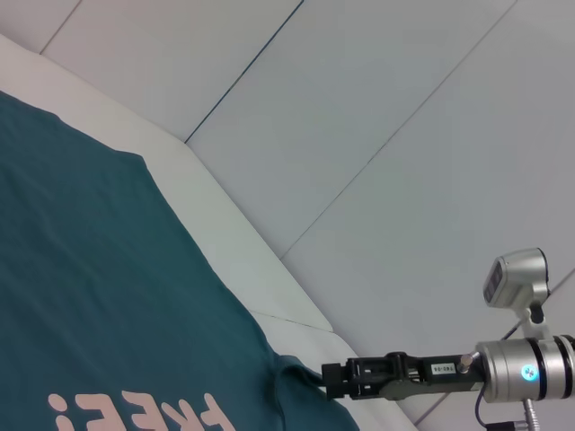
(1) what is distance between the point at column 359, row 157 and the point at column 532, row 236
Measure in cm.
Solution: Approximately 31.9 centimetres
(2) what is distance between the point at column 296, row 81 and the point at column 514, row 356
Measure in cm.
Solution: Approximately 72.4 centimetres
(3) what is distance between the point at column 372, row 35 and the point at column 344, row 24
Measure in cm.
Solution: Approximately 6.8 centimetres
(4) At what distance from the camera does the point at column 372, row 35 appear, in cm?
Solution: Approximately 102.3 centimetres
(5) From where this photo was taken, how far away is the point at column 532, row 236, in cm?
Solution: Approximately 83.2 centimetres
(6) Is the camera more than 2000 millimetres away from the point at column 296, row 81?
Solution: Nope
